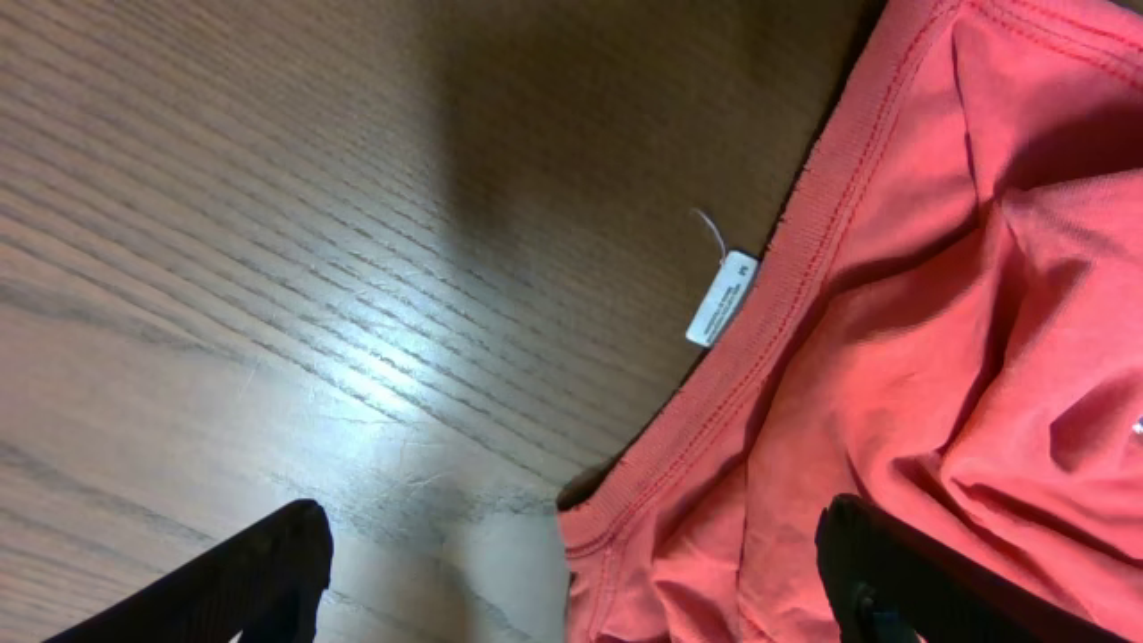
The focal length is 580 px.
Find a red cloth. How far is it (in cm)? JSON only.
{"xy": [918, 377], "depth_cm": 17.2}
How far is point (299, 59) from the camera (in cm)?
15.3
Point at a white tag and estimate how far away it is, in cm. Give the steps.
Pixel: (720, 304)
Edges: (699, 344), (746, 255)
Apparent span = sqrt((746 - 699)**2 + (344 - 255)**2) = 101 px
True span ~ 3.2 cm
Distance = focal length * true span / apparent span = 580 * 3.2 / 101 = 18.4 cm
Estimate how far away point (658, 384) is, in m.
0.194
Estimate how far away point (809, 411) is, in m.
0.180
